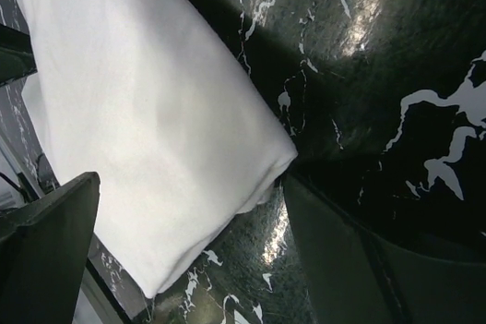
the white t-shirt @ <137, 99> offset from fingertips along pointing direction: 4 cm.
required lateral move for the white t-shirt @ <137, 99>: Left.
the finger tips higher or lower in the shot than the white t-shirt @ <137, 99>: Lower.
